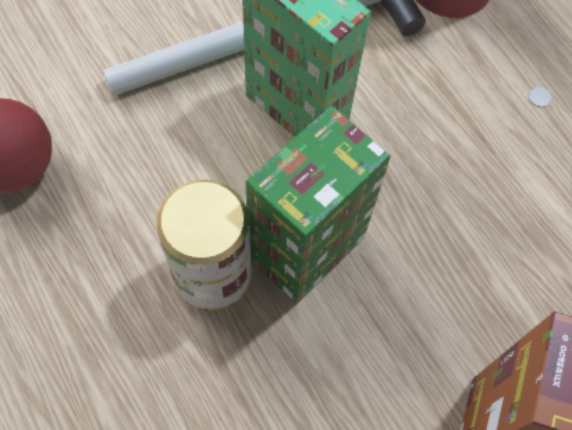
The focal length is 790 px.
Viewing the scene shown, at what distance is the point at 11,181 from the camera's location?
0.657m

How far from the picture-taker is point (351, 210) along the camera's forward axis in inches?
22.64

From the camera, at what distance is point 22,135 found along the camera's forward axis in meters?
0.649

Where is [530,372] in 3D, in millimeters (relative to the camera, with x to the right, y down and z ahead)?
(148, 95, 474)

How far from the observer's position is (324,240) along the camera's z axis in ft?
1.888

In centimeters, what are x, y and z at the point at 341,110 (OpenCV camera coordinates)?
(4.8, -9.0, 68.4)

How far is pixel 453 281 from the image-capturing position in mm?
680

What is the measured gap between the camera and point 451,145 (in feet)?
2.404

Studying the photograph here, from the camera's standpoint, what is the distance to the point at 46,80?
74.8 centimetres

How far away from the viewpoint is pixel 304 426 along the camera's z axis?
0.629 m
